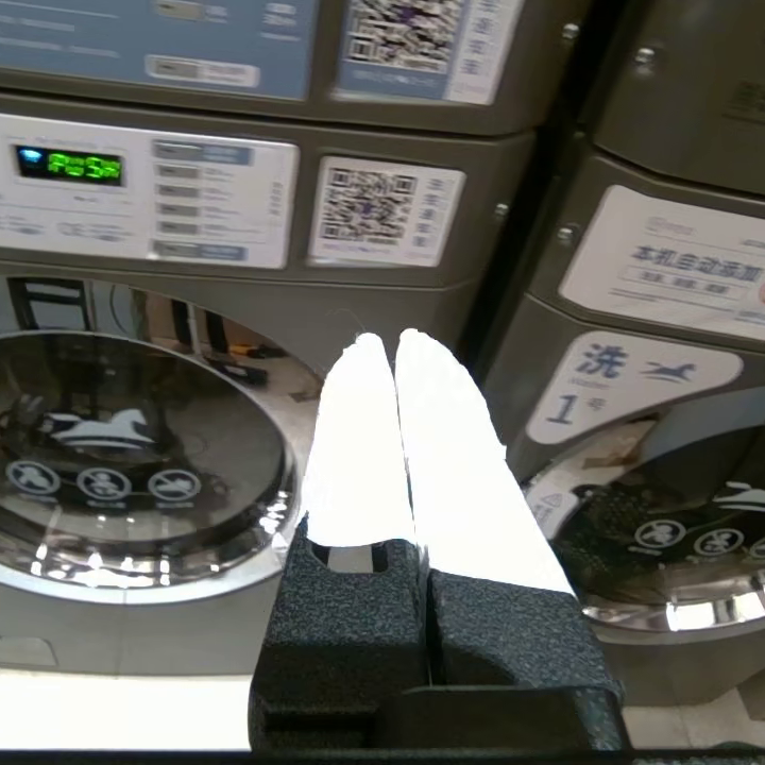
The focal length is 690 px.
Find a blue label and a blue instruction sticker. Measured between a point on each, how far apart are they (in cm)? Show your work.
Blue label: pixel (226, 46), depth ≈ 40.3 cm
Blue instruction sticker: pixel (424, 46), depth ≈ 41.6 cm
Gap across the image ≈ 11.7 cm
Depth gap = 41.6 − 40.3 = 1.3 cm
Straight-line distance = √(gap across the image² + depth gap²) = √(11.7² + 1.3²) = 11.8 cm
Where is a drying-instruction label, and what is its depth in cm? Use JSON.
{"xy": [689, 267], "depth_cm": 51.7}
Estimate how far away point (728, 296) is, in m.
0.533
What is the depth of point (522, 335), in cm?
60.2
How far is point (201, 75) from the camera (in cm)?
41.5
